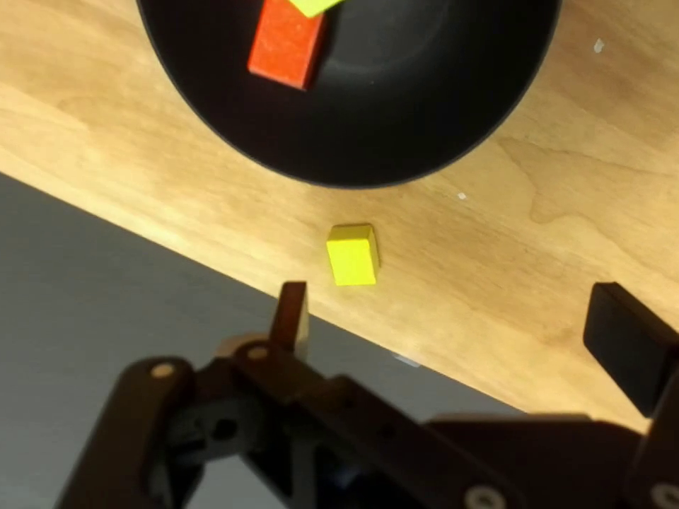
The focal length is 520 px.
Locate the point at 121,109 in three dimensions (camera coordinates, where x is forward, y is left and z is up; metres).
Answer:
(0.326, 0.134, 0.089)

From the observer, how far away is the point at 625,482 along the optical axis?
7.0 cm

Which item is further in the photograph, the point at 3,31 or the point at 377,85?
the point at 3,31

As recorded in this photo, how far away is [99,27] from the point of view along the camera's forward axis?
298 mm

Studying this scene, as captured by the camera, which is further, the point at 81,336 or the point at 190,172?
the point at 81,336

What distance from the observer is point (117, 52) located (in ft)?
0.999

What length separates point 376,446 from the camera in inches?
3.13

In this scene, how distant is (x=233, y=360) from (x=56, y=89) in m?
0.290

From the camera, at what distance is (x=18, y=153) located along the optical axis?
1.185 feet

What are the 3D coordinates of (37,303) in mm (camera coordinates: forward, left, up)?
(454, 258, -42)

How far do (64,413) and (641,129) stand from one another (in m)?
0.555

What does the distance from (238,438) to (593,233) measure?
274 mm

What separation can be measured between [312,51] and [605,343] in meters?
0.180

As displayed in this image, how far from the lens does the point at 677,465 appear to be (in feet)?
0.235

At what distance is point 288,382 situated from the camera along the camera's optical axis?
0.337 ft

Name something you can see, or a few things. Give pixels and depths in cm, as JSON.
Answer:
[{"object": "loose yellow block", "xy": [353, 264], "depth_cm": 33.8}]

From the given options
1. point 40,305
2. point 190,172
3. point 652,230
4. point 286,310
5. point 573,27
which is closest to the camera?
point 286,310

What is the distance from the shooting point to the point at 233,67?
10.45 inches
